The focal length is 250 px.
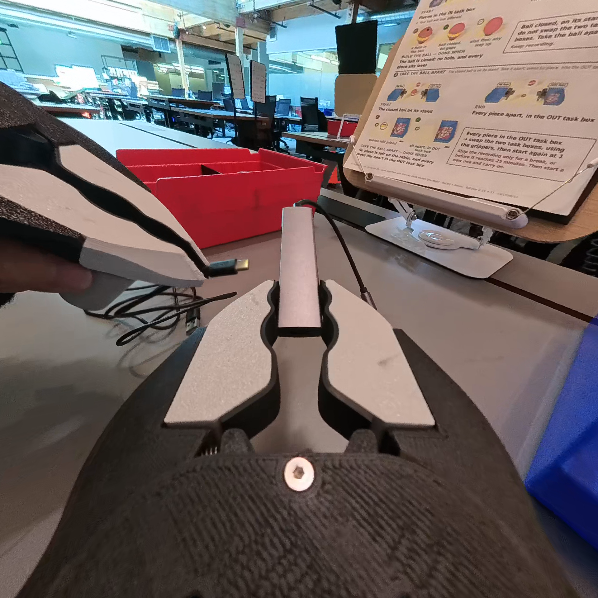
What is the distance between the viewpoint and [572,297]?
1.148ft

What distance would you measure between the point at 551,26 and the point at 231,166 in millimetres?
492

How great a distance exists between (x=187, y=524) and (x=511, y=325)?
36.2 cm

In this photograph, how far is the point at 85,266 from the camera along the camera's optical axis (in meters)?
0.109

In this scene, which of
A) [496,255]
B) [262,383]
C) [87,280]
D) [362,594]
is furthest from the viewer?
[496,255]

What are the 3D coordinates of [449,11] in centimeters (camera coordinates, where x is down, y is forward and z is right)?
(-39.1, 34.1, 20.5)

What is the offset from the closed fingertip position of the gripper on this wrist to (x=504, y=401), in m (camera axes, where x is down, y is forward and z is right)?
(0.093, 0.063, 0.170)

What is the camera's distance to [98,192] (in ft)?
0.409

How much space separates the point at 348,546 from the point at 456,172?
398mm

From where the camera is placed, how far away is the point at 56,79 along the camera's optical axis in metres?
4.301

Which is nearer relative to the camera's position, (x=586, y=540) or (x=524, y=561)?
(x=524, y=561)

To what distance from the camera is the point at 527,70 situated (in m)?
0.289

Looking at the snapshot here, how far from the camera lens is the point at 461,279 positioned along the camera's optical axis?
14.46 inches

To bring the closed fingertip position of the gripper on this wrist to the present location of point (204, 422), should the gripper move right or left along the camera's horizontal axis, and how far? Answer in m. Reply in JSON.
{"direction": "left", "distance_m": 0.024}

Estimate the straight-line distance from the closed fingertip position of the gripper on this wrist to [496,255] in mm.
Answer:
454

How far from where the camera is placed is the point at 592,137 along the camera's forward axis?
0.849 ft

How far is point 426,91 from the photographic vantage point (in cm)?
35.0

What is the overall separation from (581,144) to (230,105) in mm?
5377

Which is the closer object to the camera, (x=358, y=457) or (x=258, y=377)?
(x=358, y=457)

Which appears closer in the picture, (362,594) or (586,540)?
(362,594)

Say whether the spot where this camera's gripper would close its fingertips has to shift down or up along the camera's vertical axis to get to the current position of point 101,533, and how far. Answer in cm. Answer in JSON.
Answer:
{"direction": "down", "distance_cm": 4.8}

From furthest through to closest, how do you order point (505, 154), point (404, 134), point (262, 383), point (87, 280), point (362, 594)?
1. point (404, 134)
2. point (505, 154)
3. point (87, 280)
4. point (262, 383)
5. point (362, 594)

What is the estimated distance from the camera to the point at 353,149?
41.0 centimetres

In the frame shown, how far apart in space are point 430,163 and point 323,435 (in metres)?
0.363

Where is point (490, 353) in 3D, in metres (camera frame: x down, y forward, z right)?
(0.054, 0.250, 0.191)

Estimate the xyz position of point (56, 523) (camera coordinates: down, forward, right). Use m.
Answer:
(0.114, 0.127, -0.123)

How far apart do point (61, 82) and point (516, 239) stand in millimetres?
6998
